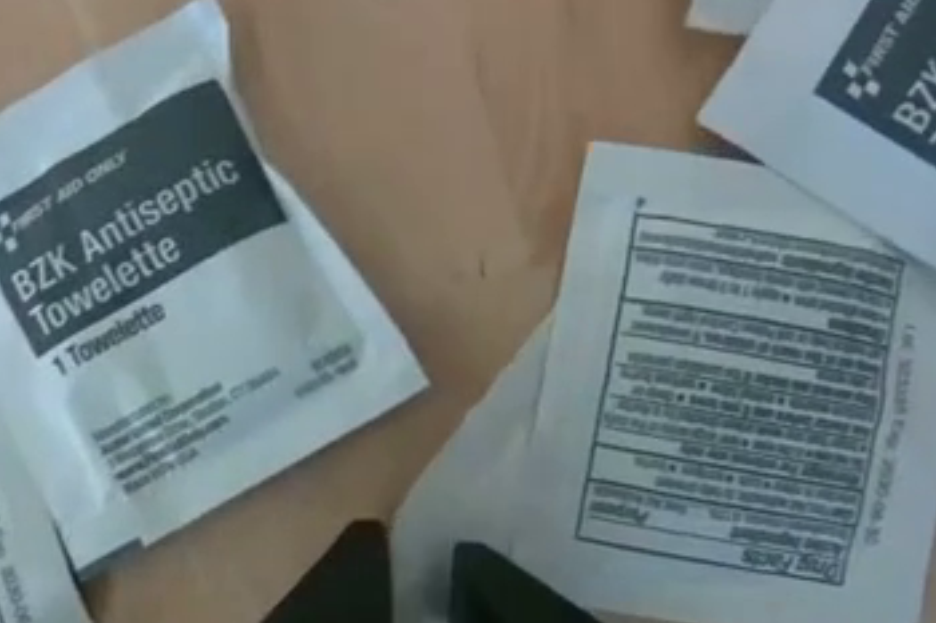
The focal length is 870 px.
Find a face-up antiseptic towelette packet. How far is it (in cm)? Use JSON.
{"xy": [151, 276], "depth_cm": 10.2}
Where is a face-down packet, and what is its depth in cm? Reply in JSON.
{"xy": [739, 407], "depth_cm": 10.1}
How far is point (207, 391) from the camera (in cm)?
10.3
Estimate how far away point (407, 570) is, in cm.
10.5
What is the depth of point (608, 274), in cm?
10.2
